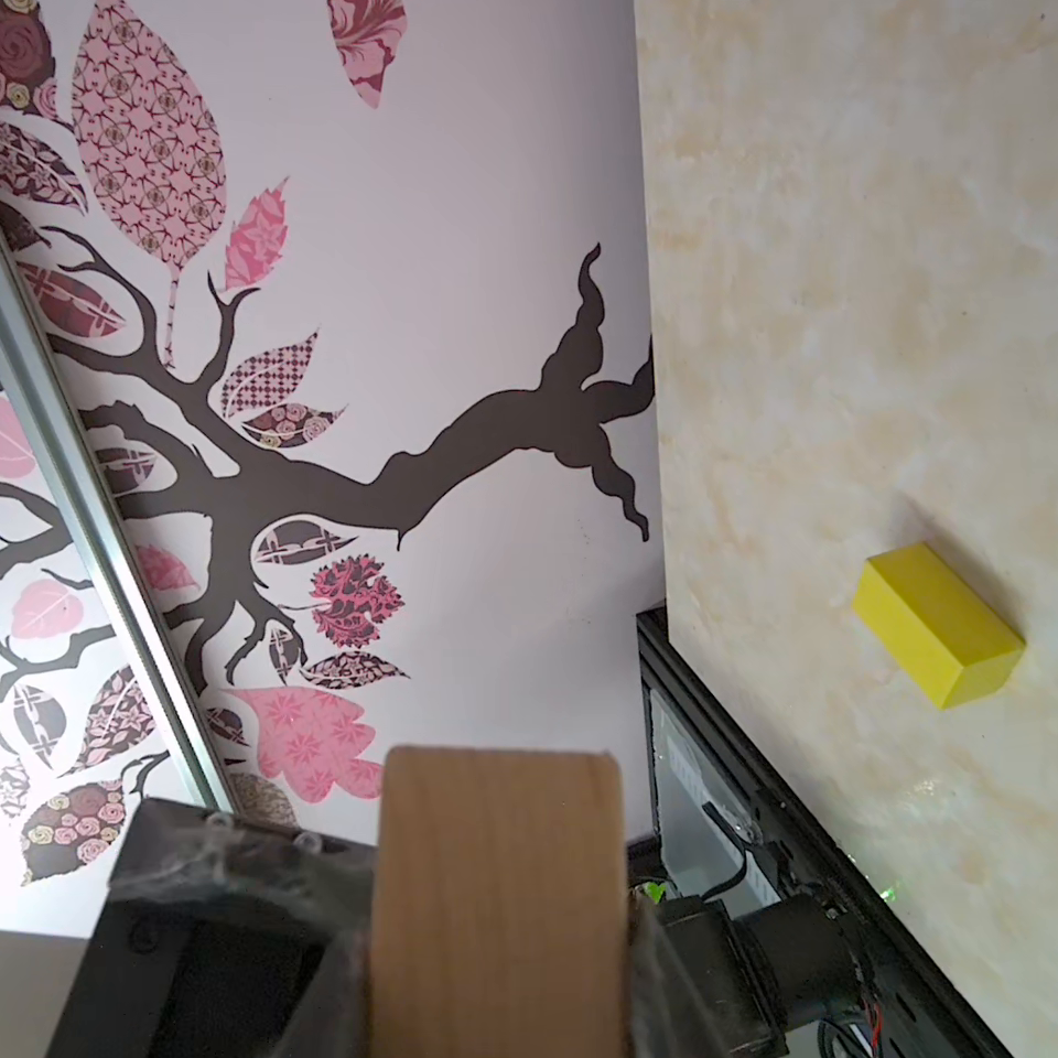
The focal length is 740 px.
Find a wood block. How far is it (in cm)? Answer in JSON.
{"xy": [500, 893], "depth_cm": 8.6}
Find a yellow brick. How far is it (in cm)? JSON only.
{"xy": [941, 632], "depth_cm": 30.1}
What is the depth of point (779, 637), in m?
0.476
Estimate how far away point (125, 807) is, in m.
0.688
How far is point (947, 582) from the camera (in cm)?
31.7
